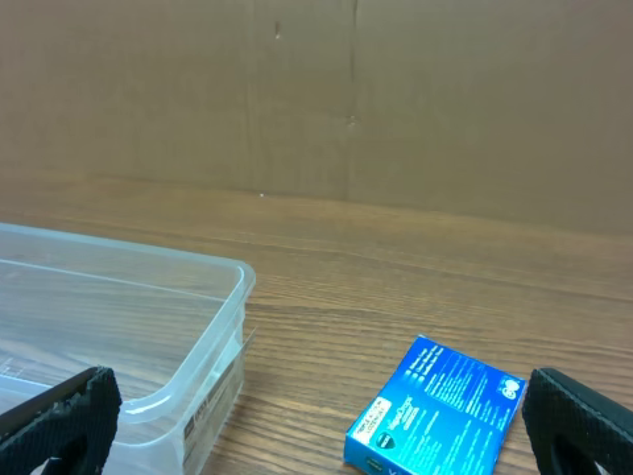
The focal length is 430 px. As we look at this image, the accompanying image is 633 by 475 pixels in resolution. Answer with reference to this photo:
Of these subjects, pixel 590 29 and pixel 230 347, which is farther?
pixel 590 29

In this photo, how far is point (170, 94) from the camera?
617 millimetres

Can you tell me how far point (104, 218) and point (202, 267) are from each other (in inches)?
13.77

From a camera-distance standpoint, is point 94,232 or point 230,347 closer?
point 230,347

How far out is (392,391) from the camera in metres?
0.288

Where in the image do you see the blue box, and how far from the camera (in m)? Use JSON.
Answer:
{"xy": [439, 407], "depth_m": 0.277}

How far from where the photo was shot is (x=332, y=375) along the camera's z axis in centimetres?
34.0

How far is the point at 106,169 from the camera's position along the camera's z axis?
70.8 cm

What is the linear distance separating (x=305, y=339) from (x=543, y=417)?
11.80 inches

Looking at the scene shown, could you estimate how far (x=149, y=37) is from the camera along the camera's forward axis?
583mm

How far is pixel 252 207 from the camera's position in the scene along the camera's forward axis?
2.030ft

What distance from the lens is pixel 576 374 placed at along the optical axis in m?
0.345

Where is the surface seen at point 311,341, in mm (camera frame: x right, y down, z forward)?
(-4, 91, 375)

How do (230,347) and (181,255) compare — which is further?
(181,255)

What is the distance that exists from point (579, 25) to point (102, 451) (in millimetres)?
575

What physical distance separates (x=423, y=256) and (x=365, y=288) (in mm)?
101

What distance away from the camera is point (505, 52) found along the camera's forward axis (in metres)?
0.495

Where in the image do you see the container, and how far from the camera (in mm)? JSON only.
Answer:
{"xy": [201, 383], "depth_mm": 231}

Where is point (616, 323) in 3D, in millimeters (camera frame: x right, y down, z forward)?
(283, 81, 401)
